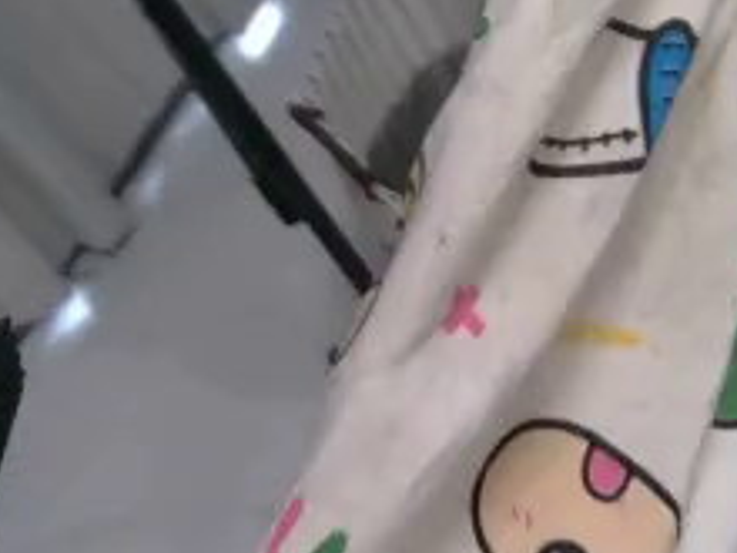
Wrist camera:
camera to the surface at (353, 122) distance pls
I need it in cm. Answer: 123.6 cm
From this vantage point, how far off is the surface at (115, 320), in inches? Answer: 67.4 in
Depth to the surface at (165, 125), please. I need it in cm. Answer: 193.2 cm
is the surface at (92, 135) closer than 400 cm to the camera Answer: Yes
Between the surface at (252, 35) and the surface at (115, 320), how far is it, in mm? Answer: 610 mm
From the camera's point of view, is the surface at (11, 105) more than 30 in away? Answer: Yes
